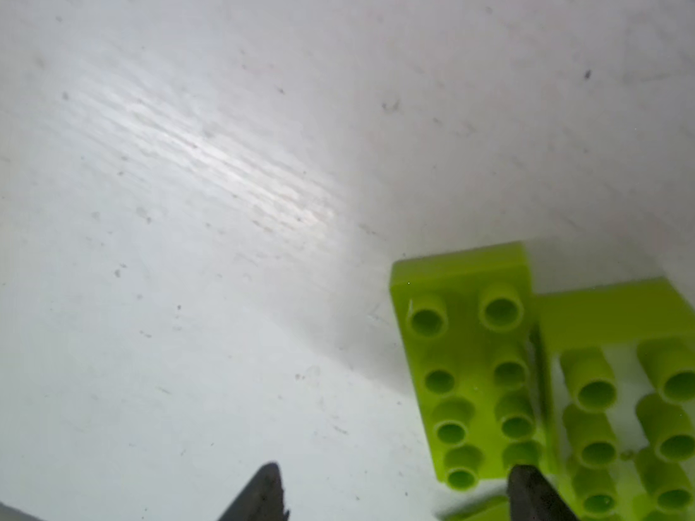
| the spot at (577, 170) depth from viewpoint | 88 mm |
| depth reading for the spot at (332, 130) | 94 mm |
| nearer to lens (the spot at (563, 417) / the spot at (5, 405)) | the spot at (563, 417) |
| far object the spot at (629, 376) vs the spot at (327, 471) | the spot at (327, 471) |
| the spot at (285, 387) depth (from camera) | 131 mm |
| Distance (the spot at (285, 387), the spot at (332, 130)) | 74 mm |
